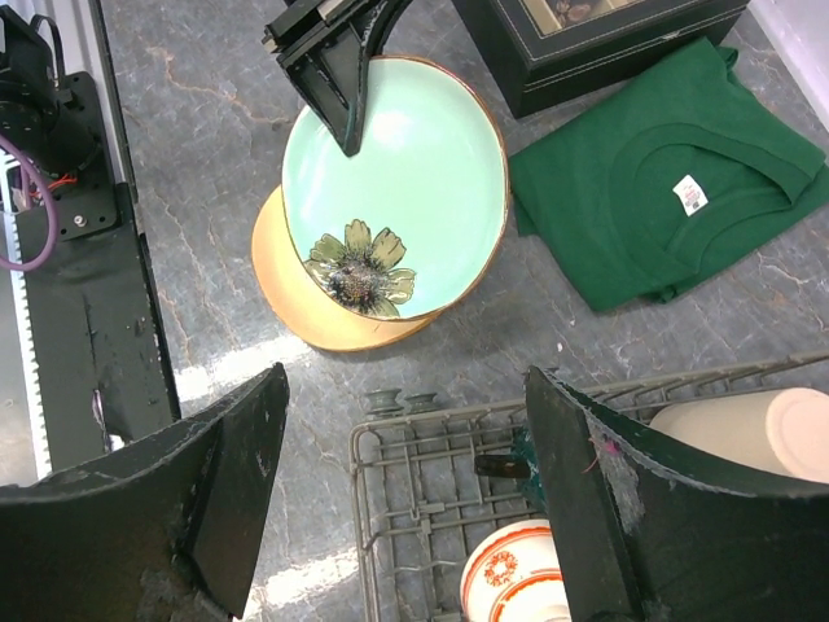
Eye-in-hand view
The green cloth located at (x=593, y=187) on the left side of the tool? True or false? False
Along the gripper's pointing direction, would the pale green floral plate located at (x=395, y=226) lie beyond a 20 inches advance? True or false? False
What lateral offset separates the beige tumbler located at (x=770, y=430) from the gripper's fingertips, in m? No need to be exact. 0.22 meters to the right
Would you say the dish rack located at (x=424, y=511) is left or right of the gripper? Right
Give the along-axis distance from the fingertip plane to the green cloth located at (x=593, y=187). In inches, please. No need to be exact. 13 inches
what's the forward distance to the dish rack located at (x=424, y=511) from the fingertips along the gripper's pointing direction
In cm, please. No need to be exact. 7 centimeters
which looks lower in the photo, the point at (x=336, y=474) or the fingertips The point at (x=336, y=474)
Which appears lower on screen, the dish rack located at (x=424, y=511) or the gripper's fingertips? The dish rack located at (x=424, y=511)
